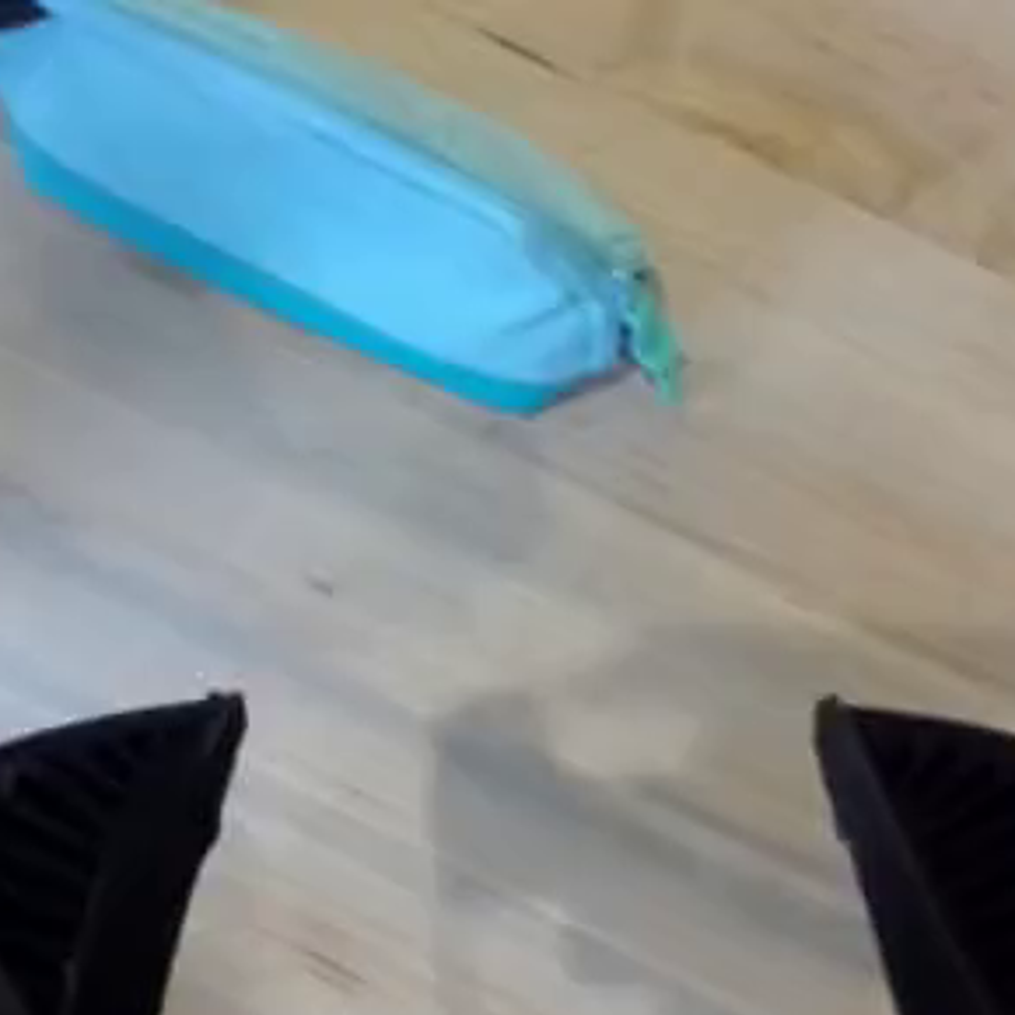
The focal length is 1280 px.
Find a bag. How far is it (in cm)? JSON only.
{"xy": [257, 155], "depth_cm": 39.8}
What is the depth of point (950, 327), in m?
0.47
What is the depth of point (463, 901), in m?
0.47
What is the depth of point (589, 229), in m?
0.41
